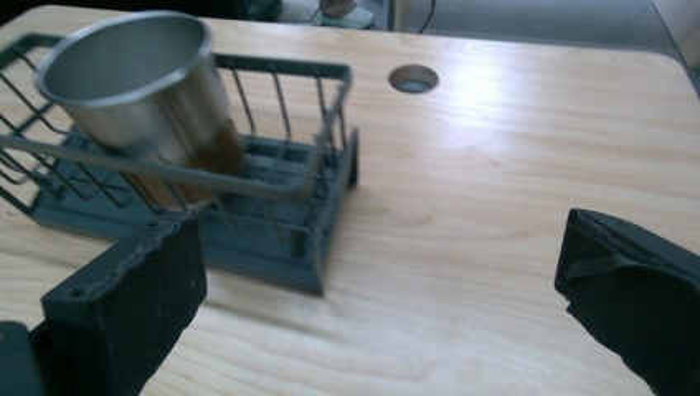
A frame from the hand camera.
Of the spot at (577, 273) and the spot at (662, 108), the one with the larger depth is the spot at (662, 108).
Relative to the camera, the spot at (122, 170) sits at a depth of 17 cm.
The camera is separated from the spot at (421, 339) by 21 cm.
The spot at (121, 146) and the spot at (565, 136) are 32 cm apart.
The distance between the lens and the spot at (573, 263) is 8 cm.
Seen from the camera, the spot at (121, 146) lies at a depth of 16 cm.
